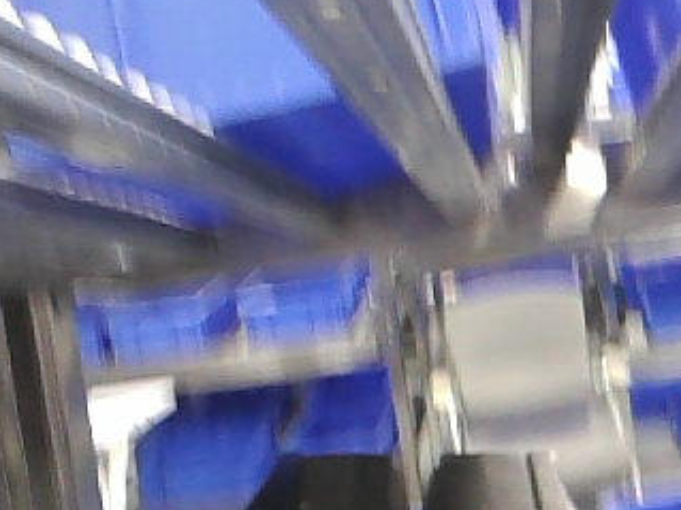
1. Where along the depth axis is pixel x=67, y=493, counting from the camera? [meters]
roughly 0.932 m
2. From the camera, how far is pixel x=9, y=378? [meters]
roughly 0.917 m
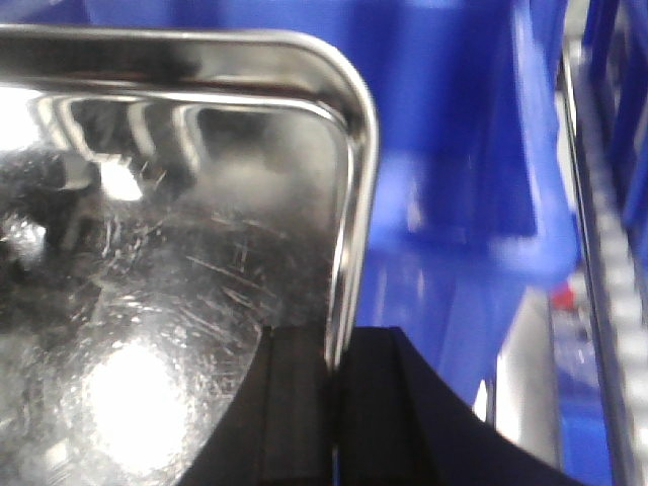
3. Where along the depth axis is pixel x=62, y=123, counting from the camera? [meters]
roughly 0.193 m
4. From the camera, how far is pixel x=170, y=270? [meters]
roughly 0.170 m
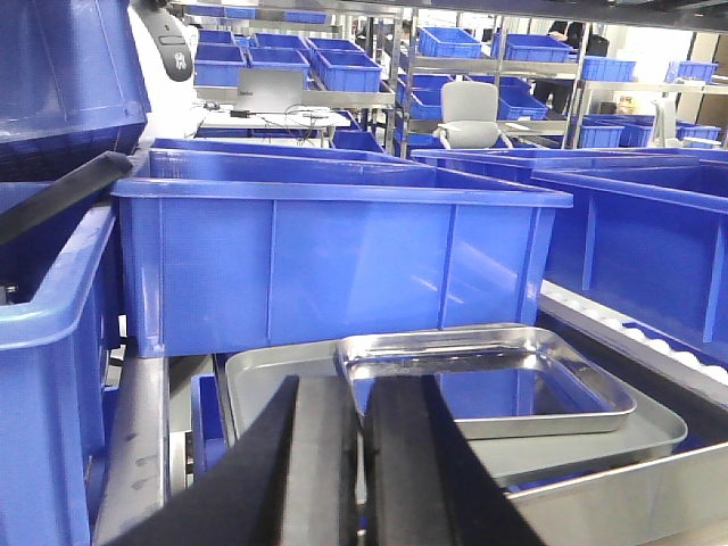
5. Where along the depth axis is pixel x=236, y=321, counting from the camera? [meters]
roughly 0.546 m
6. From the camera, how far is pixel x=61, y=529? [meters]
roughly 0.281 m
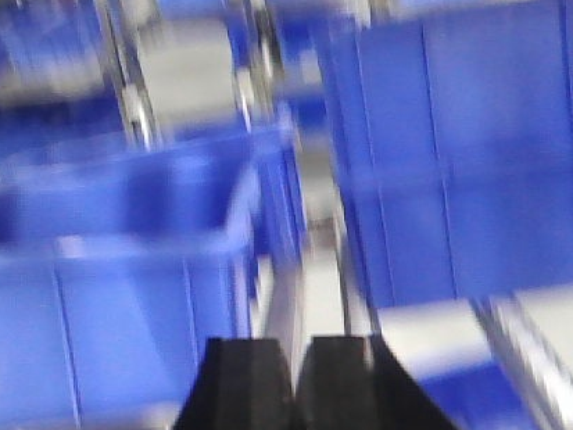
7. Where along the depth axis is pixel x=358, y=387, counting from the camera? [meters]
roughly 0.101 m
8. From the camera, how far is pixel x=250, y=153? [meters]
roughly 0.859 m
